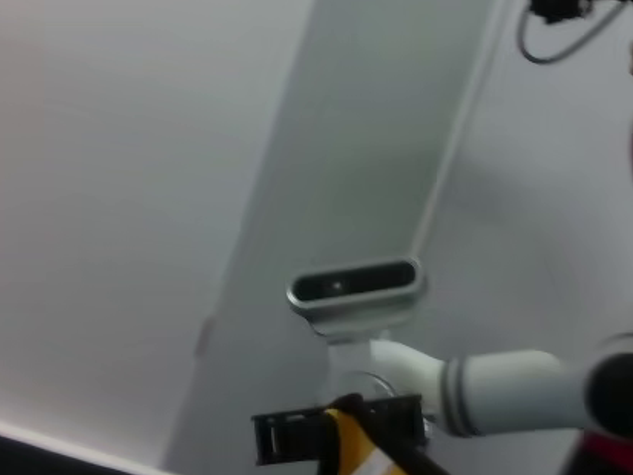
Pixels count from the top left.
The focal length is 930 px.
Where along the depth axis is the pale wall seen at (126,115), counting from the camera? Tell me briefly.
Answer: I'd say 90.2 centimeters.
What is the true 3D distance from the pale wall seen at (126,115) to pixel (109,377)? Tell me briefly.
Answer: About 25.7 centimeters apart.
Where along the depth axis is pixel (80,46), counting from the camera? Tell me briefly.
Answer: 89.0 centimeters, roughly.
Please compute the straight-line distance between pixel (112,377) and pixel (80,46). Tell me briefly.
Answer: Roughly 32.3 centimeters in a straight line.
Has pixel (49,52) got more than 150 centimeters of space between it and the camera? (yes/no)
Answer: no
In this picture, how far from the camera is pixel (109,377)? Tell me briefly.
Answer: 92.6 centimeters.
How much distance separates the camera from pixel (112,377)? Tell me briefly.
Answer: About 92.6 centimeters.
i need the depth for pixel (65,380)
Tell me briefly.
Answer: 91.9 centimeters or so.
